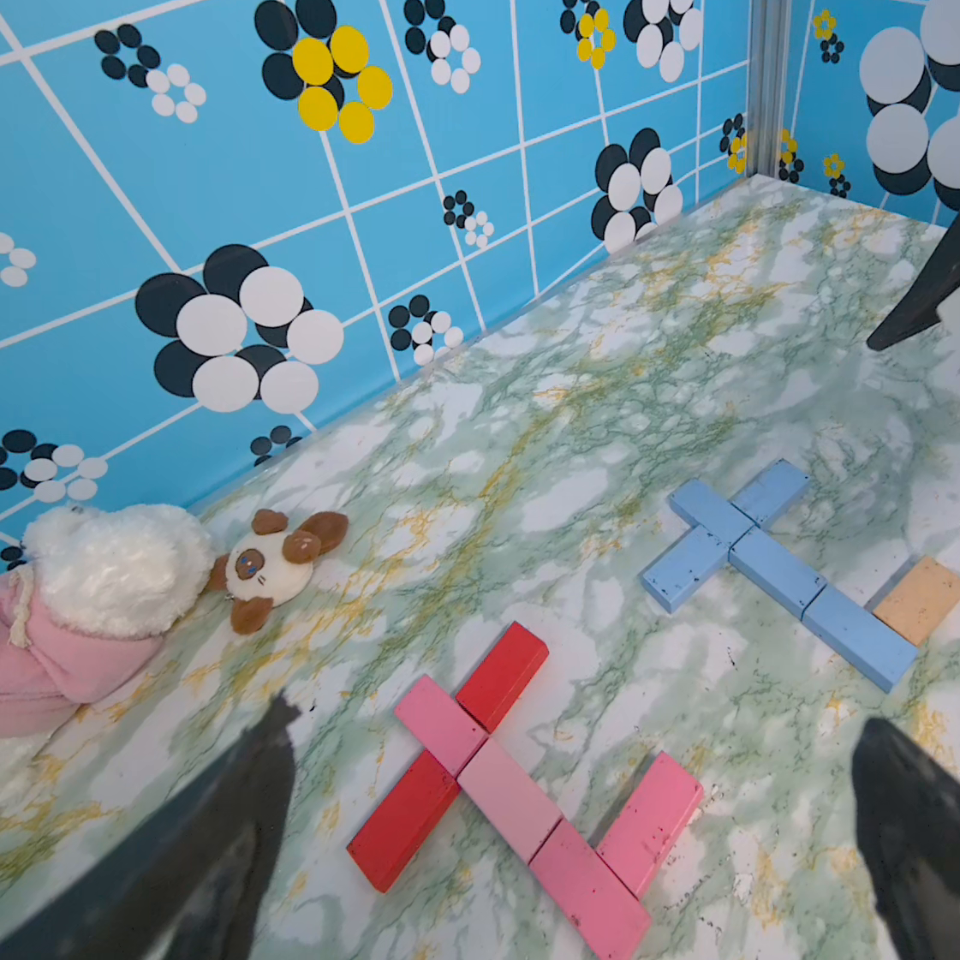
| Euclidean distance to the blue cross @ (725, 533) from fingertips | 14 inches |
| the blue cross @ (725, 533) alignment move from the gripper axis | 5 inches to the right, 7 inches down |
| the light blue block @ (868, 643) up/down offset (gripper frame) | 7 inches down |
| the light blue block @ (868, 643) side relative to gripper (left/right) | Right |
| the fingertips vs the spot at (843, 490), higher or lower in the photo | Lower |
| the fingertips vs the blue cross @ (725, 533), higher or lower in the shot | Lower |
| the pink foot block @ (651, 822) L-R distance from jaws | 2 inches to the right |
